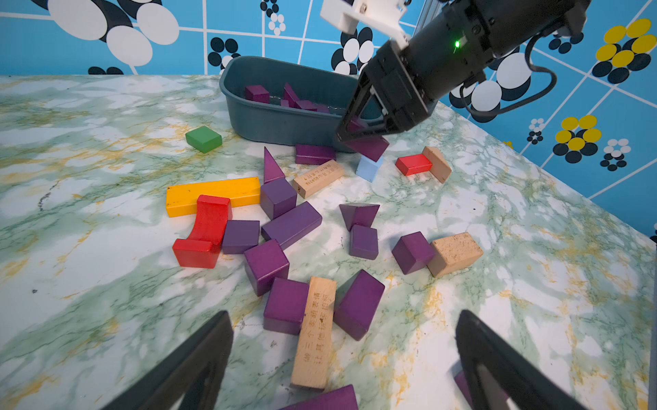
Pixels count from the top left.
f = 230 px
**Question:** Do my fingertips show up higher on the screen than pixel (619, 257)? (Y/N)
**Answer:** N.

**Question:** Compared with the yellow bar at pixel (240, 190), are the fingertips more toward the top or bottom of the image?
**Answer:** Bottom.

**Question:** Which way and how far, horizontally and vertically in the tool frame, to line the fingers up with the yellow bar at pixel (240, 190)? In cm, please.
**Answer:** 11.2cm left and 2.8cm down.

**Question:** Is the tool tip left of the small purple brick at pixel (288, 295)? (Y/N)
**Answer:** N.

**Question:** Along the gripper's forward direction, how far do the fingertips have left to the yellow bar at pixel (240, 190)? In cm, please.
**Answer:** 17.2cm.

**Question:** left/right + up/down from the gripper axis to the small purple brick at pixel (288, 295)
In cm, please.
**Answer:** 4.1cm left and 6.3cm down.

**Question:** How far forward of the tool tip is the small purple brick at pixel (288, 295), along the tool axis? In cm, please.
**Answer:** 6.6cm.

